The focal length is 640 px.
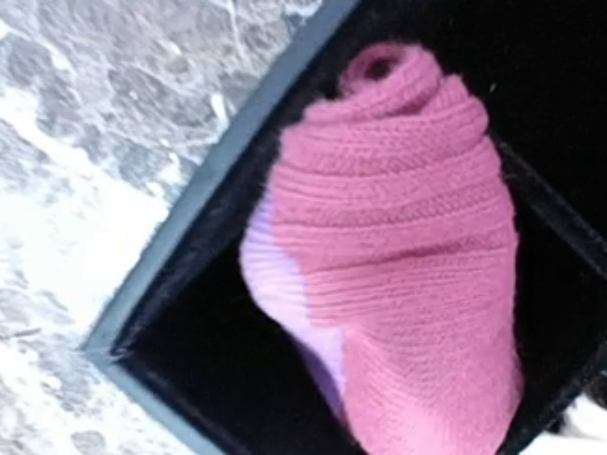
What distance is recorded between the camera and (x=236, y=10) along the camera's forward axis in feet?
0.615

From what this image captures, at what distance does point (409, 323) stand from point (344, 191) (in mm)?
28

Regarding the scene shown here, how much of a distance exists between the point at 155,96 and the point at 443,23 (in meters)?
0.091

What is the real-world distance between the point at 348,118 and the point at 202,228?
0.037 meters

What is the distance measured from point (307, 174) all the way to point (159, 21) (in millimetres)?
110

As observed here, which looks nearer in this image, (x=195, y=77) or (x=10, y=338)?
(x=195, y=77)

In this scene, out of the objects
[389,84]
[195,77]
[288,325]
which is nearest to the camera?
[389,84]

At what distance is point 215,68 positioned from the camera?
0.630 feet

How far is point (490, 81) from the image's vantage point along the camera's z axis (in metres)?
0.172

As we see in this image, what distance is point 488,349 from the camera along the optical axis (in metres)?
0.121

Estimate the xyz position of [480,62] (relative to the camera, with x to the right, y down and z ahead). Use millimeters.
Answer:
(49, -47, 172)

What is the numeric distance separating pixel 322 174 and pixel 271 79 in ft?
0.063

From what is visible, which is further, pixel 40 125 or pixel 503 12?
pixel 40 125

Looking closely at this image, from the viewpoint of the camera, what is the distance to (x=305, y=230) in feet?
0.378

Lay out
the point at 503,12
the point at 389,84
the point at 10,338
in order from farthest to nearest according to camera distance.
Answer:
the point at 10,338 > the point at 503,12 > the point at 389,84

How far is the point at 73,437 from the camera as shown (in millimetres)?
230

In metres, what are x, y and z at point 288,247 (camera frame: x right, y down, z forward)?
(-0.003, 0.004, 0.118)

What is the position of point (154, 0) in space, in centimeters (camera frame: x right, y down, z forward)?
(-4.8, -7.3, 19.3)

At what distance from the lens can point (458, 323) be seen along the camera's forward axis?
117 millimetres

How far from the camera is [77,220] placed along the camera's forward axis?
0.212 m

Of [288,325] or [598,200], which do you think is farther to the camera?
[598,200]

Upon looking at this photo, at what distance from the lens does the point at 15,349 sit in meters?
0.229

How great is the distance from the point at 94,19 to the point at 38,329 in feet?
0.371
